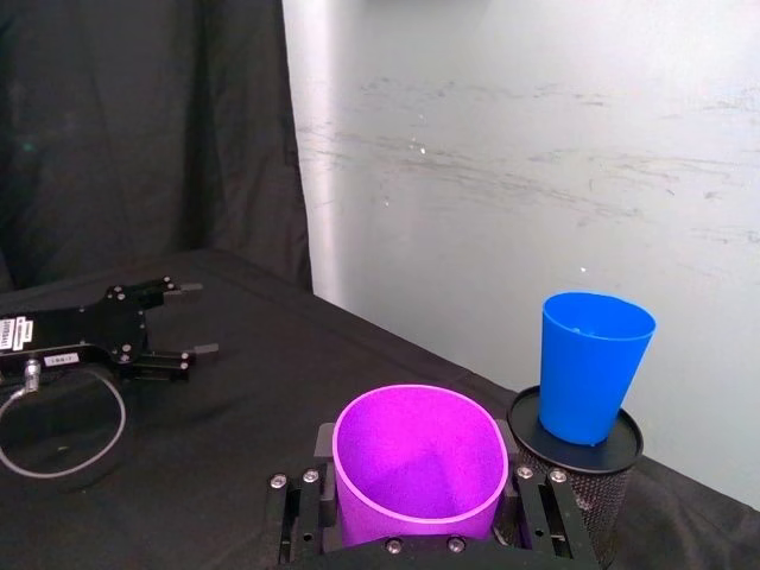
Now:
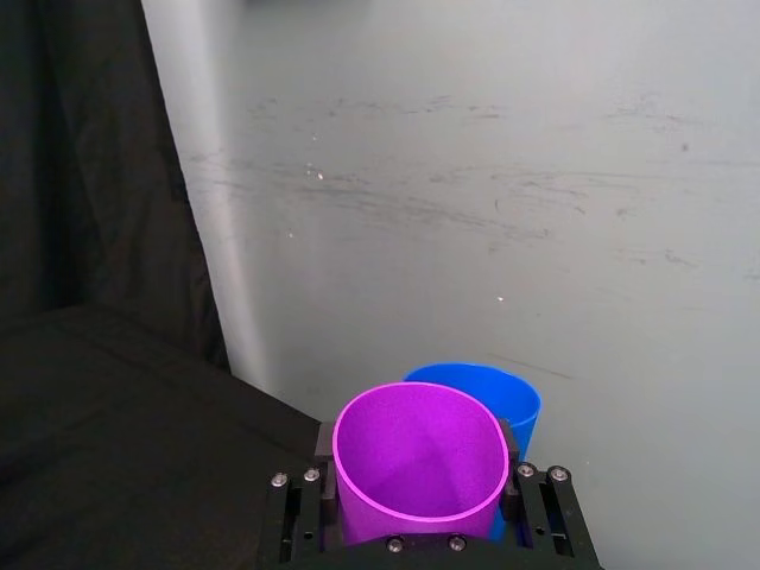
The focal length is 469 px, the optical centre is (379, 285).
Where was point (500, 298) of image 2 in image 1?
[583, 269]
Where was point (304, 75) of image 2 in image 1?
[419, 58]
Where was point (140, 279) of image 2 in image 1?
[251, 233]
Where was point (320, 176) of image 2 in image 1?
[422, 150]
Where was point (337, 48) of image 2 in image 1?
[454, 35]
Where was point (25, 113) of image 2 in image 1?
[183, 80]
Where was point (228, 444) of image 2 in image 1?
[358, 360]
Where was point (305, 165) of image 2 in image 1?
[409, 140]
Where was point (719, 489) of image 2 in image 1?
out of view
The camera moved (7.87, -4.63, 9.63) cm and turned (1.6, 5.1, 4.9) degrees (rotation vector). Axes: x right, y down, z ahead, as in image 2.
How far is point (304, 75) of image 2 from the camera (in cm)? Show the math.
In image 1: (419, 58)
Lens distortion: small
With the camera's turn undone = (419, 58) rotated by (-1.6, -5.1, -4.9) degrees = (358, 74)
Parallax in x = 358 − 304 = 54 px
Pixels from centre = 358 − 379 = -21 px
Depth = (focal length × move right − pixels from centre × move ahead) / parallax = (469 × 7.87 − (-21) × 9.63) / 54 = (3691.03 − (-202.23)) / 54 = 3893.26 / 54 = 72.1 cm
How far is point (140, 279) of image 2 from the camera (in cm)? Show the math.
In image 1: (251, 233)
Lens distortion: small
With the camera's turn undone = (251, 233) rotated by (-1.6, -5.1, -4.9) degrees = (202, 258)
Parallax in x = 202 − 140 = 62 px
Pixels from centre = 202 − 379 = -177 px
Depth = (focal length × move right − pixels from centre × move ahead) / parallax = (469 × 7.87 − (-177) × 9.63) / 62 = (3691.03 − (-1704.51)) / 62 = 5395.54 / 62 = 87.0 cm
